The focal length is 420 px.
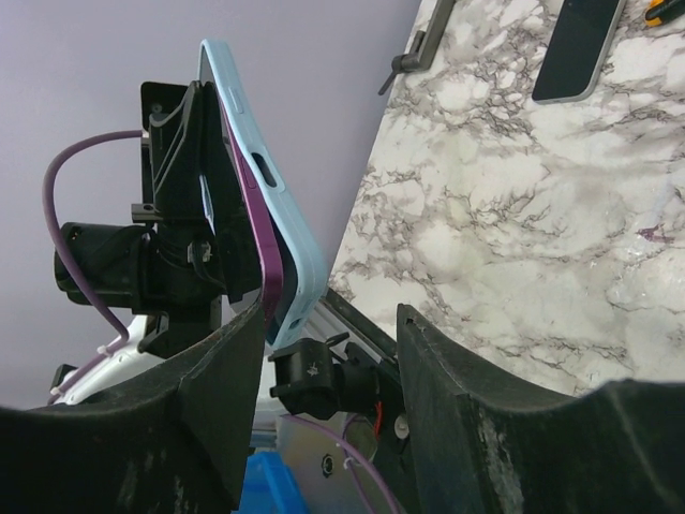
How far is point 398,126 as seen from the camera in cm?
70.9

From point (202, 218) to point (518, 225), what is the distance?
12.66 inches

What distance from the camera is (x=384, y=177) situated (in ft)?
2.33

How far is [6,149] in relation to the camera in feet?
1.96

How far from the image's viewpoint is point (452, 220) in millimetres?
533

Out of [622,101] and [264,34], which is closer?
[622,101]

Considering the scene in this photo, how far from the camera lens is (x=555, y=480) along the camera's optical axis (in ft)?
0.14

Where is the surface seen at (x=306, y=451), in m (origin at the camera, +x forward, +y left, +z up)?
(0.717, 0.063, -0.333)

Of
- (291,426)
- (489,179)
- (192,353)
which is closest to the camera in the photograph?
(192,353)

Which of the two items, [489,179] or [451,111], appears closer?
[489,179]

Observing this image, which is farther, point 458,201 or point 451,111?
point 451,111

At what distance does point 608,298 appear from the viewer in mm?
339

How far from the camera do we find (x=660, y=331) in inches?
11.86

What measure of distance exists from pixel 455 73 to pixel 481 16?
8.0cm

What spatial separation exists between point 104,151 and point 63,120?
66mm

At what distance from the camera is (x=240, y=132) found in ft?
0.57

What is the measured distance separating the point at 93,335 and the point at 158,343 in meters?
0.40

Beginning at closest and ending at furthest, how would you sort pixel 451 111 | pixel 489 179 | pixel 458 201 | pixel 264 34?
pixel 489 179, pixel 458 201, pixel 451 111, pixel 264 34

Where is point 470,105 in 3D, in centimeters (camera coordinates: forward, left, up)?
(55.4, -16.9, 20.0)

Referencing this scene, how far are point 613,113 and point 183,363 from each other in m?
0.42

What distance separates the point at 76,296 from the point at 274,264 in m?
0.26

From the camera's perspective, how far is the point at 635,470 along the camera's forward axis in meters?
0.03

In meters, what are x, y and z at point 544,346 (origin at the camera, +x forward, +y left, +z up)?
(0.380, -0.184, -0.082)
